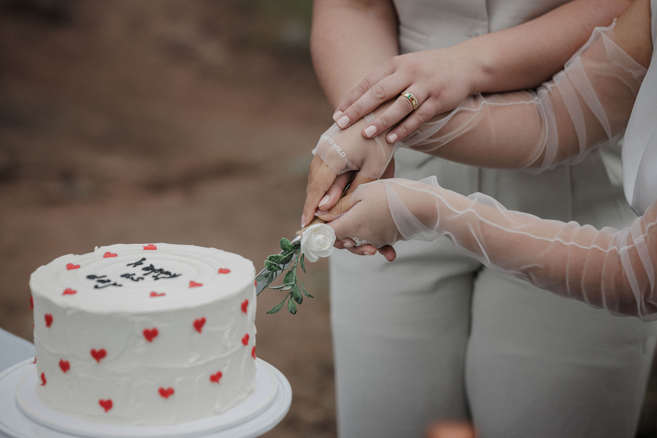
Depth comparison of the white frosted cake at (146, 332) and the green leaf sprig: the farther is the green leaf sprig.
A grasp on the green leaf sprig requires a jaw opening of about 55 mm.
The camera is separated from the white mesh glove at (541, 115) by 1022 mm.
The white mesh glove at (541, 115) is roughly 88 mm across.
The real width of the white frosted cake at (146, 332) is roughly 213 mm.
